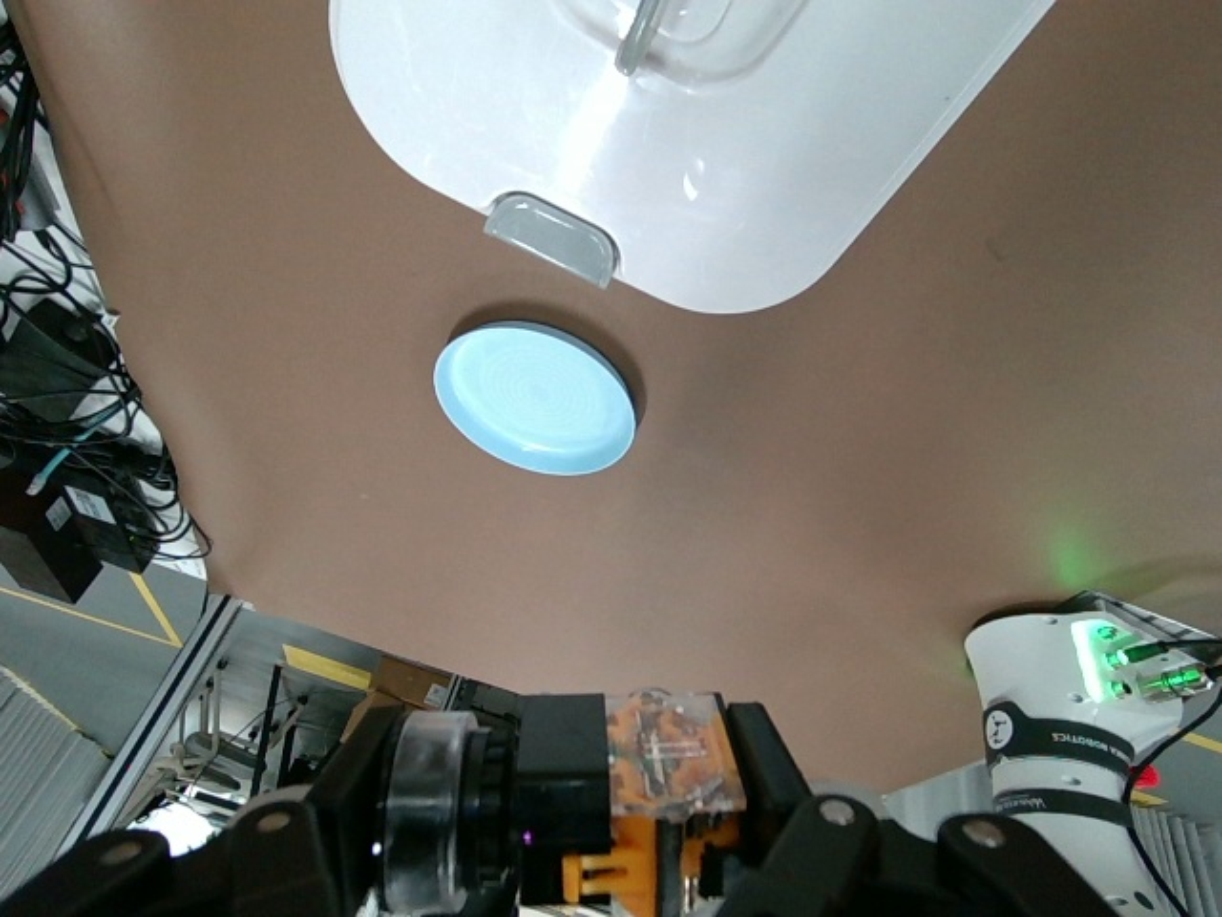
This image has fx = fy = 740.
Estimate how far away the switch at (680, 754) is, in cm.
14.6
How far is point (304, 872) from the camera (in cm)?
9.5
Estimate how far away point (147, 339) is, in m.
0.76
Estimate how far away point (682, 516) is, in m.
0.78
